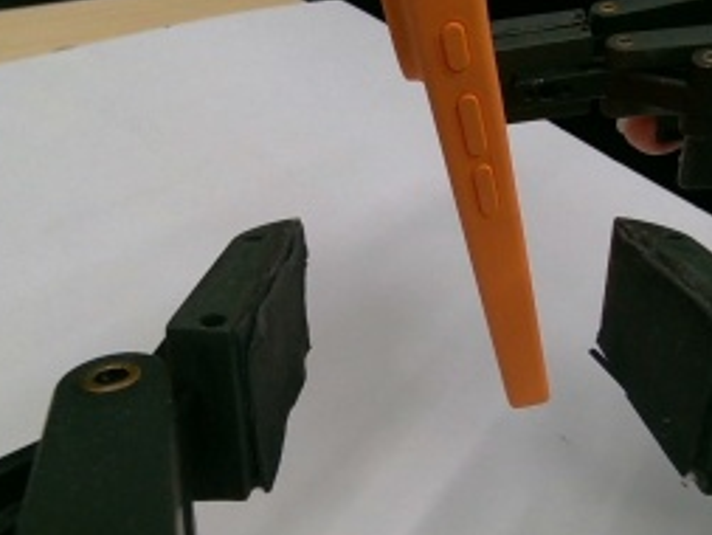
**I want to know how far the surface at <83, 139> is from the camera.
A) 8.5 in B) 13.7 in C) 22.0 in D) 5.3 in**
B) 13.7 in

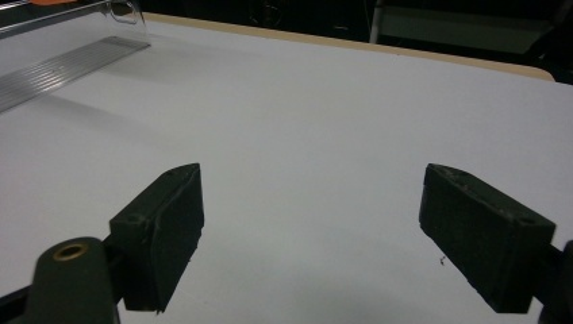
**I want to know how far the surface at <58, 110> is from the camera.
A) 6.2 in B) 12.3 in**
B) 12.3 in

